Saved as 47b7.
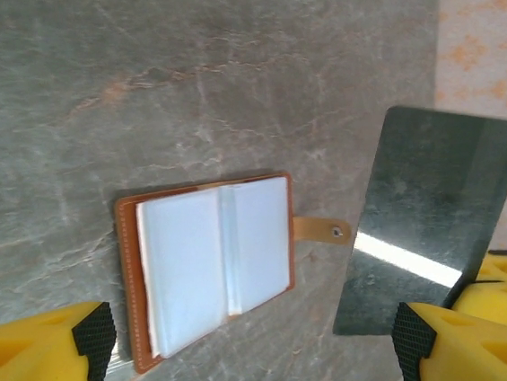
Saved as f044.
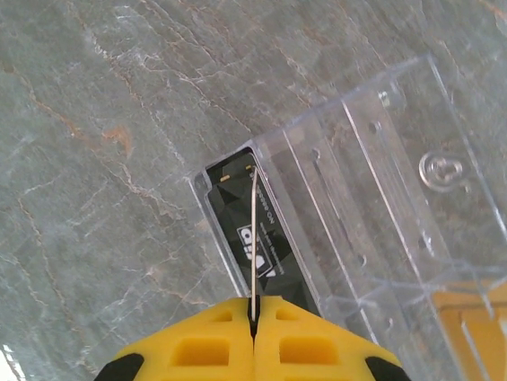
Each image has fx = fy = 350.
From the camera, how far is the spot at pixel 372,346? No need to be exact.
About 7 centimeters

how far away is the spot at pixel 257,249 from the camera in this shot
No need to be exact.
About 19 centimeters

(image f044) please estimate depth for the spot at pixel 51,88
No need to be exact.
About 20 centimeters

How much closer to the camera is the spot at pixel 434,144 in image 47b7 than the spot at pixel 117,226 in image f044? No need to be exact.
9 centimeters

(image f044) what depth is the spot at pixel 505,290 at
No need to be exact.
About 15 centimeters

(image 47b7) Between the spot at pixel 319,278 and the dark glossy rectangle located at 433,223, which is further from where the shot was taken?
The spot at pixel 319,278

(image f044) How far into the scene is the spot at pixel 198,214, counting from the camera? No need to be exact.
About 21 centimeters

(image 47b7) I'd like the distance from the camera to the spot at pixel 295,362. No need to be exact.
About 34 centimeters

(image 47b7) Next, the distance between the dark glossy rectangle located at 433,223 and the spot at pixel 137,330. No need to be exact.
About 17 centimeters

